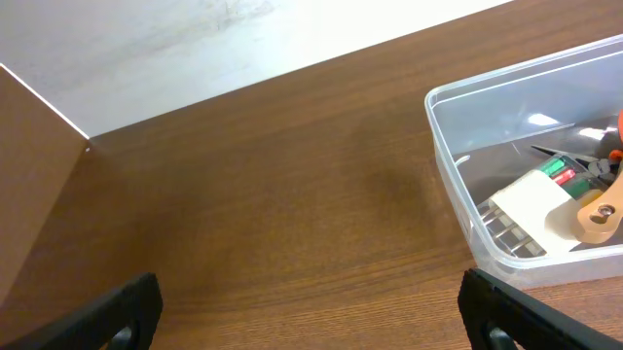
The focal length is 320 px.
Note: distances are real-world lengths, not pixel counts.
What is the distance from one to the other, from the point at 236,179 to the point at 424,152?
266 millimetres

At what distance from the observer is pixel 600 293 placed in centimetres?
25.8

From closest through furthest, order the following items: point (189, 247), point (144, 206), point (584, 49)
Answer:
point (584, 49), point (189, 247), point (144, 206)

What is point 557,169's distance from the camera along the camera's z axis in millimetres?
300

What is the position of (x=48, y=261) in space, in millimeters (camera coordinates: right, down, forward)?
(-414, 133, 490)

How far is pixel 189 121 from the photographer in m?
0.601

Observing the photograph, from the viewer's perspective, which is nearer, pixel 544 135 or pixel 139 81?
pixel 544 135

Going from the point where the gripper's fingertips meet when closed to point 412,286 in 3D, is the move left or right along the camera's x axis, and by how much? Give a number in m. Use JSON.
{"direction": "right", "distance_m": 0.098}

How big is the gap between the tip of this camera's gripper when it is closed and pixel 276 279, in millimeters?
274

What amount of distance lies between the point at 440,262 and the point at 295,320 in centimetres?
15.6

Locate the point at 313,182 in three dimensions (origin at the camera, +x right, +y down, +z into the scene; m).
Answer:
(0.002, 0.008, 0.419)

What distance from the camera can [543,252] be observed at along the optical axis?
0.268 meters

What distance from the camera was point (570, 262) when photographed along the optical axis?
19.8cm

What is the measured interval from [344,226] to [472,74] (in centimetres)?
29.1

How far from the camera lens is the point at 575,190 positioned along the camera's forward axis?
28.5cm

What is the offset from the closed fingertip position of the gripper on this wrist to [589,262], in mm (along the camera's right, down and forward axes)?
(183, 24, 110)

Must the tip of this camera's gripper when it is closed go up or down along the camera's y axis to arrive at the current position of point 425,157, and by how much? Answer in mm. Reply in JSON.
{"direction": "up", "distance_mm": 56}

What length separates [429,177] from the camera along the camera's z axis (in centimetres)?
37.0

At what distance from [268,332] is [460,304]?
27.1 cm

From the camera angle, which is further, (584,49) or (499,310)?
(584,49)

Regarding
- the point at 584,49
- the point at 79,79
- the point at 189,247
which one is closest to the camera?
the point at 584,49

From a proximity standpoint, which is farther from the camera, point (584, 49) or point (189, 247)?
point (189, 247)

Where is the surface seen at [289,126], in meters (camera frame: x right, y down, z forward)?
(-0.036, -0.078, 0.501)

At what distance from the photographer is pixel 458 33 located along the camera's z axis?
510 millimetres

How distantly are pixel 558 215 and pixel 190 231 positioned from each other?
1.373 ft

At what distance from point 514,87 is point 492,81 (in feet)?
0.087

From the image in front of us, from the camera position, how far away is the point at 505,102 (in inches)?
12.64
